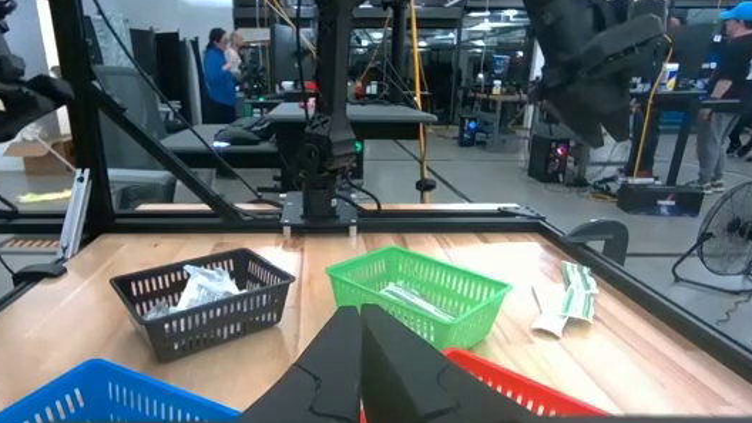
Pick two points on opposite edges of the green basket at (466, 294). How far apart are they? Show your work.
Real size ~ 16.9 cm
Opposite edges: (330, 267), (492, 323)
Size in pixels = sqrt((492 - 330)**2 + (323 - 267)**2) = 171 px
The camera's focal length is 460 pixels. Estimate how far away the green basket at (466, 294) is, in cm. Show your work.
Distance = focal length * real size / size in pixels = 460 * 16.9 / 171 = 45.5 cm
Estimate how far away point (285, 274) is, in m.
0.483
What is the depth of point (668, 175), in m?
3.550
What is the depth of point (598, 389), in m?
0.384
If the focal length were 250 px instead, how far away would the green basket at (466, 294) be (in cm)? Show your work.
Distance = focal length * real size / size in pixels = 250 * 16.9 / 171 = 24.7 cm
